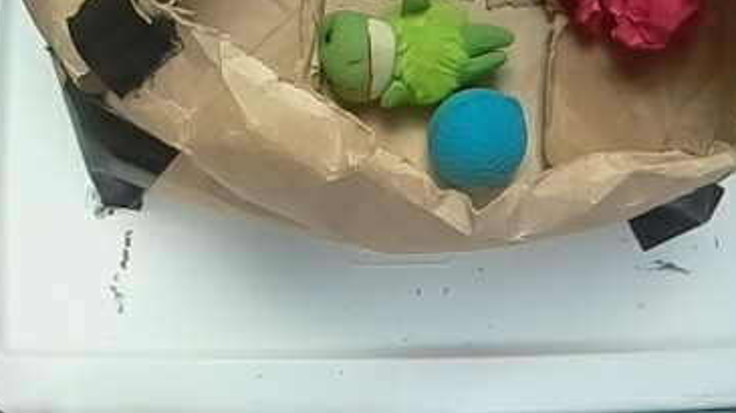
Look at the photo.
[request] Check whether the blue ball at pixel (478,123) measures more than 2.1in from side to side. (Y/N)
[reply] N
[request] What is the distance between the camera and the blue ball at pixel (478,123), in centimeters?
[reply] Somewhere near 26.6cm.
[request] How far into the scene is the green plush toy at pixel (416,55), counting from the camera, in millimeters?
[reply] 268mm.
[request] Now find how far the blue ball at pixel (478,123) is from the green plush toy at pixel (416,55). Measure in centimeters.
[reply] Close to 3.8cm.
